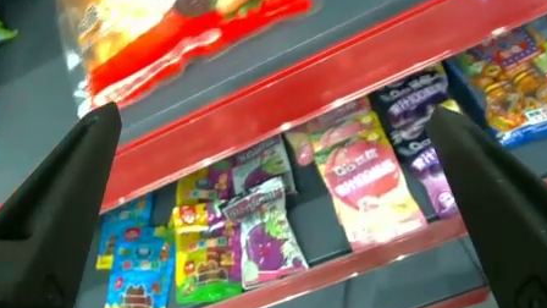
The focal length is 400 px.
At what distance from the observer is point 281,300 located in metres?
0.629

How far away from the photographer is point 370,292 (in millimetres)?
910

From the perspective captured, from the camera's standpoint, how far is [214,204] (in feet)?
2.196

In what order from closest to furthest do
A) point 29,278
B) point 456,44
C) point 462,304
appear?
point 29,278 < point 456,44 < point 462,304

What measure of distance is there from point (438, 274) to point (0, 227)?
94.3 centimetres

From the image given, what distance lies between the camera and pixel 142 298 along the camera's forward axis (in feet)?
2.048

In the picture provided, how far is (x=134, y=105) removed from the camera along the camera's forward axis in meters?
0.280

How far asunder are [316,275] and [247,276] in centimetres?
10.2

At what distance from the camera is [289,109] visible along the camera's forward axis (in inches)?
10.42

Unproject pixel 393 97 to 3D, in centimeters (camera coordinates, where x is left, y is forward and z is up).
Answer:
(-19.4, 66.3, 9.2)

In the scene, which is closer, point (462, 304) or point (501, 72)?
point (501, 72)

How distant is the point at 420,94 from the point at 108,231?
56.5 cm

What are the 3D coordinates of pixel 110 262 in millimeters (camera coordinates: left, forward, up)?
(274, 666, -182)

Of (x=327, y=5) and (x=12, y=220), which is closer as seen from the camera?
(x=12, y=220)

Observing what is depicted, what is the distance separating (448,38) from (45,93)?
31.5 centimetres

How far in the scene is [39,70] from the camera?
0.353 m

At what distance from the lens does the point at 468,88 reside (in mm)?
614

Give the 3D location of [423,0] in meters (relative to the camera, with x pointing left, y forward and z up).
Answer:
(-0.089, 0.242, 0.091)

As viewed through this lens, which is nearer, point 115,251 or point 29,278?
point 29,278

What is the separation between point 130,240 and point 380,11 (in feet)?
1.870

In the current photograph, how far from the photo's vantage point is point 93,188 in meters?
0.102

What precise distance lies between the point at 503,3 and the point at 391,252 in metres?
0.421

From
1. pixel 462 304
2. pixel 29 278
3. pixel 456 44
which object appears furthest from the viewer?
pixel 462 304
